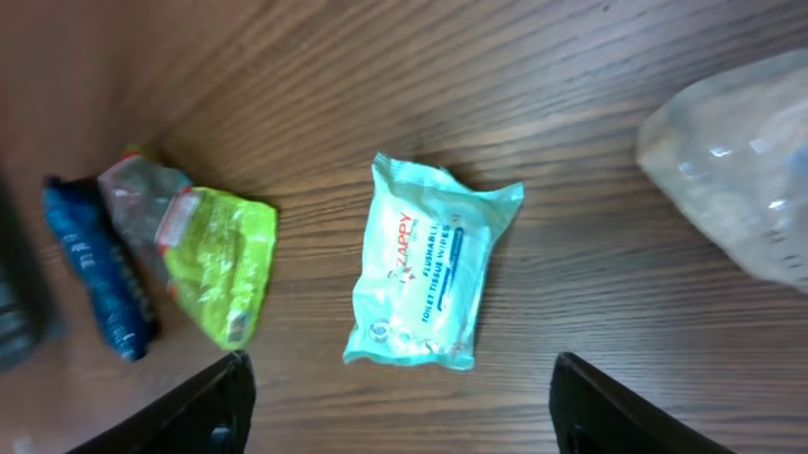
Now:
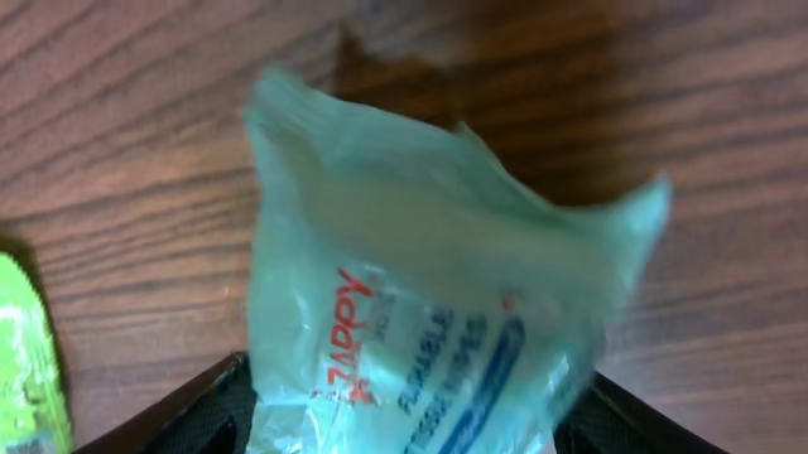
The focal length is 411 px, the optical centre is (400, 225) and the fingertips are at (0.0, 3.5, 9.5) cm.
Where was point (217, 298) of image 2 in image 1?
[354, 242]
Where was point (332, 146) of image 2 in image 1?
[397, 175]
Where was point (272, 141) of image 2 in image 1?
[379, 173]
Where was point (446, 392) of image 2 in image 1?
[439, 258]
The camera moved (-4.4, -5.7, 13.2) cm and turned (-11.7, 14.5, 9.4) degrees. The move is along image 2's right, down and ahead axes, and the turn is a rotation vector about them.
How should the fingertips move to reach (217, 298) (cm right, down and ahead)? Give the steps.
Match in image 1: (354, 242)
Lens distortion: small
Corrected for the turn = (354, 242) rotated by (11.7, -14.5, -9.4) degrees = (239, 173)
Disparity in y = 173 - 298 = -125 px
Pixels from centre = 173 - 225 = -52 px
Depth = (focal length * move down - pixels from centre * move ahead) / disparity = (411 * (-5.7) - (-52) * 13.2) / (-125) = (-2342.7 - (-686.4)) / (-125) = -1656.3 / (-125) = 13.3 cm
Right of the camera = (x - centre x) * depth / focal length = (217 - 400) * 13.3 / 411 = -5.9 cm
Down from the camera = (y - centre y) * depth / focal length = (298 - 225) * 13.3 / 411 = 2.4 cm
From the fingertips = (right, down, depth) - fingertips = (-5.9, 2.4, 13.3) - (0.0, 3.5, 9.5) = (-5.9, -1.1, 3.8) cm
Would closing now pinch that exact spot? no
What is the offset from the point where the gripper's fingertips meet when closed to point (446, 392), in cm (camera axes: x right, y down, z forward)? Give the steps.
Match in image 1: (439, 258)
Lens distortion: small
Corrected for the turn = (439, 258) rotated by (11.7, -14.5, -9.4) degrees = (332, 175)
Disparity in y = 175 - 392 = -217 px
Pixels from centre = 175 - 225 = -50 px
Depth = (focal length * move down - pixels from centre * move ahead) / disparity = (411 * (-5.7) - (-50) * 13.2) / (-217) = (-2342.7 - (-660)) / (-217) = -1682.7 / (-217) = 7.8 cm
Right of the camera = (x - centre x) * depth / focal length = (446 - 400) * 7.8 / 411 = 0.9 cm
Down from the camera = (y - centre y) * depth / focal length = (392 - 225) * 7.8 / 411 = 3.2 cm
From the fingertips = (right, down, depth) - fingertips = (0.9, 3.2, 7.8) - (0.0, 3.5, 9.5) = (0.9, -0.3, -1.7) cm
Would closing now pinch that exact spot? yes
